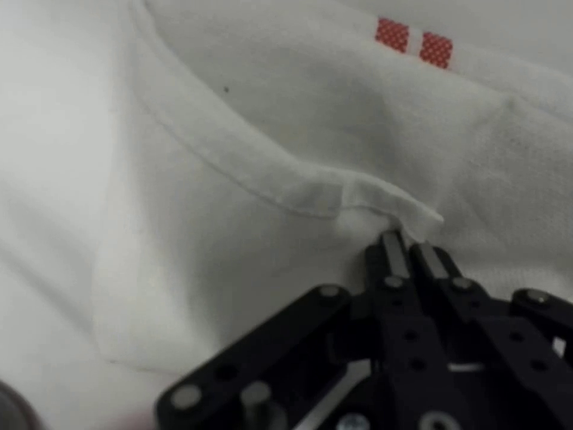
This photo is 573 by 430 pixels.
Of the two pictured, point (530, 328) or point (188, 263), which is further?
point (188, 263)

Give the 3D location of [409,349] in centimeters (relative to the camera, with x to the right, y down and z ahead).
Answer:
(2.6, 2.9, 9.1)

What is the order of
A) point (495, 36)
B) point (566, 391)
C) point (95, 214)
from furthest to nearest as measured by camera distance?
point (95, 214), point (495, 36), point (566, 391)

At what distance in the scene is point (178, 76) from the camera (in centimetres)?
15.0

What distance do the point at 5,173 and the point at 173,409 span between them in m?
0.13

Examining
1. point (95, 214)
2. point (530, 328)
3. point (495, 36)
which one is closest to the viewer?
point (530, 328)

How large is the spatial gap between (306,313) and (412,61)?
9.1 centimetres

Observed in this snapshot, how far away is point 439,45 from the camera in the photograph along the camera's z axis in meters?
0.14

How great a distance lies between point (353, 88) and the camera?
5.80 inches

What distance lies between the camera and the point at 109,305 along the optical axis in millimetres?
176

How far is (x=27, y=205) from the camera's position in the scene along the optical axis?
17.4 cm

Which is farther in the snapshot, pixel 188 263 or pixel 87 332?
pixel 87 332

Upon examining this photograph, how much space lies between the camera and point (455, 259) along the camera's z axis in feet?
0.53

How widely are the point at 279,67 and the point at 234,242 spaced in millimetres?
64

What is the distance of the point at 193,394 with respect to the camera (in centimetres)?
8.5

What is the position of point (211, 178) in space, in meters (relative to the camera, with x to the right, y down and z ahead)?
(-0.026, -0.013, 0.158)

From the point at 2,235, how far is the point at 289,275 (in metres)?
0.11

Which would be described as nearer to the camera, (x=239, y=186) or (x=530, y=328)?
(x=530, y=328)

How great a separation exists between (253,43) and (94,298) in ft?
0.37

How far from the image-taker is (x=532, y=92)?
0.481 feet

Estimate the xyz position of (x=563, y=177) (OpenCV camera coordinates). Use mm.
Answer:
(95, -13, 144)

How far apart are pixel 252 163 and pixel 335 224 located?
0.04 metres

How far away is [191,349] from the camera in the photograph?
0.575 ft
